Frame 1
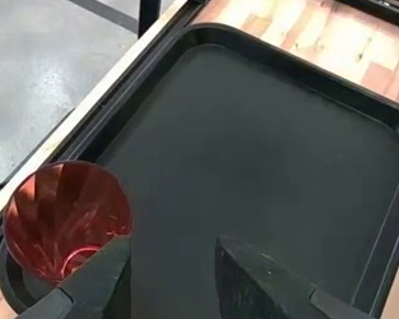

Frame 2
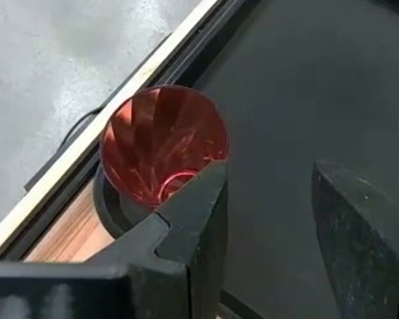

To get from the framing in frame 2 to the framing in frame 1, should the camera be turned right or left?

Right

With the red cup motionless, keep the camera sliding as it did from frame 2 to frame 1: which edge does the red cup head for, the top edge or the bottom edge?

The bottom edge

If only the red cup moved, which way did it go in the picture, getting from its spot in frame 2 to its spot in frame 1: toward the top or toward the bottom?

Toward the bottom

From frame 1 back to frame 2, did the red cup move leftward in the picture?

No

